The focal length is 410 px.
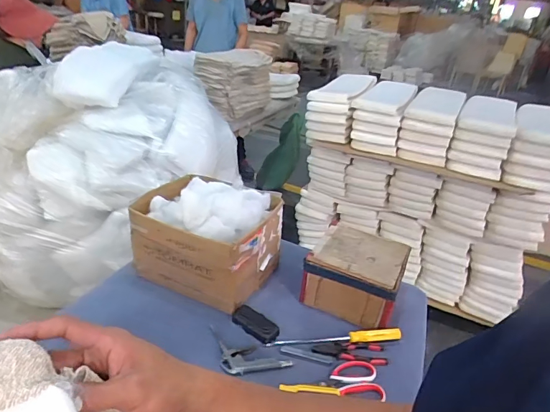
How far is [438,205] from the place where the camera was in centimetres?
179.5

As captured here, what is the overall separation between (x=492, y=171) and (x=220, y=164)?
1099mm

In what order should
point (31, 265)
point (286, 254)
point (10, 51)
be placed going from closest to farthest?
point (286, 254) → point (31, 265) → point (10, 51)

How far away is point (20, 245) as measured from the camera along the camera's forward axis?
1.631m

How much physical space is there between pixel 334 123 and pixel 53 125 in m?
1.168

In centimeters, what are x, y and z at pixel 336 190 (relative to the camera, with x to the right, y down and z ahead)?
(30.5, -7.7, 202.1)

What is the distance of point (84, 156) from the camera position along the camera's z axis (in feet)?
4.873

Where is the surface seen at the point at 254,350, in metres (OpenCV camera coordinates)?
(-0.042, 0.297, 0.835)

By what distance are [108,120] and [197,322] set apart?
983 millimetres

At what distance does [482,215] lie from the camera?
168.5 centimetres

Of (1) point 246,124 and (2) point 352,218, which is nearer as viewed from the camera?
(2) point 352,218

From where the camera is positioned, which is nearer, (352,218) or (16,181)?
(16,181)

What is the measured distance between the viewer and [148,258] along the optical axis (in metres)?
0.969

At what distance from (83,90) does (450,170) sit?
1.576 metres

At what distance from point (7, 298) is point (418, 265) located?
200.6 centimetres

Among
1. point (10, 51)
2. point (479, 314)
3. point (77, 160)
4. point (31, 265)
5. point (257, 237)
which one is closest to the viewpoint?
point (257, 237)

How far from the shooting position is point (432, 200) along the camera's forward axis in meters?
1.798

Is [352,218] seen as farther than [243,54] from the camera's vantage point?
No

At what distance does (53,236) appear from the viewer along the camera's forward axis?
158.4 cm

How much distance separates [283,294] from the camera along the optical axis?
1.012 meters

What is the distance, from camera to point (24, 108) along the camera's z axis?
1546 mm

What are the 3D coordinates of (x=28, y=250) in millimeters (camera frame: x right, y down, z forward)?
(-994, 178, 1640)

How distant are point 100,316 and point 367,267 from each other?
60.0 cm
